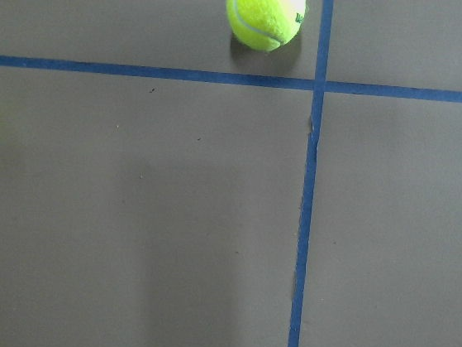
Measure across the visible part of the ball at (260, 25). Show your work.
Actual size ≈ 5.9 cm
Opposite edges: (230, 25), (300, 25)
Size in the image = 300 - 230 = 70 px
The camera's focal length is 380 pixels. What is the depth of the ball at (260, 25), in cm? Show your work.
Depth = focal length * actual size / size in the image = 380 * 5.9 / 70 = 32.0 cm
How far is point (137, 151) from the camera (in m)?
0.372
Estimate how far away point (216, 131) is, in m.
0.368
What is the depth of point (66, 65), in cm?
37.2
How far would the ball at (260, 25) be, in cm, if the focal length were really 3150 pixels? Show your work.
Depth = focal length * actual size / size in the image = 3150 * 5.9 / 70 = 265.5 cm
